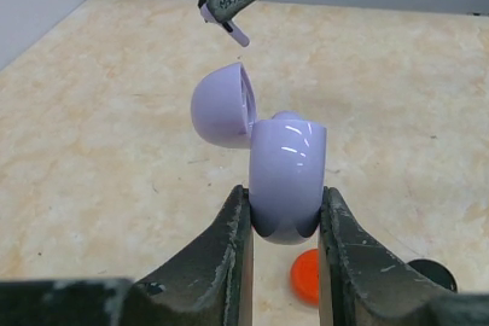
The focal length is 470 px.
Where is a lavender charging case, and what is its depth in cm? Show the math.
Position in the image: (286, 144)
Opposite edges: (224, 68), (317, 225)
Size in the image = sqrt((317 - 224)**2 + (225 - 68)**2) = 182 px
Actual size ~ 4.9 cm
Distance from the camera = focal length * actual size / size in the image = 470 * 4.9 / 182 = 12.7 cm
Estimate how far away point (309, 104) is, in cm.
57.8
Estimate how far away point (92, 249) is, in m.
0.45
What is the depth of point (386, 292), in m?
0.07
